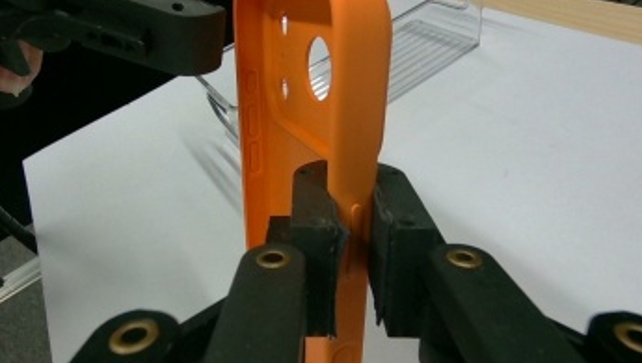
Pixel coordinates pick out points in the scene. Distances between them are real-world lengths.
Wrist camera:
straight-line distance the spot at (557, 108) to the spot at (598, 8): 7.9 inches.
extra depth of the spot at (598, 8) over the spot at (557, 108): 4.4 inches.
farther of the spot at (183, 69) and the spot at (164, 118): The spot at (164, 118).
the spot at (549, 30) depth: 15.1 inches.
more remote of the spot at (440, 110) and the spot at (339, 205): The spot at (440, 110).
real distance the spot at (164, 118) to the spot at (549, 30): 15.7 inches.
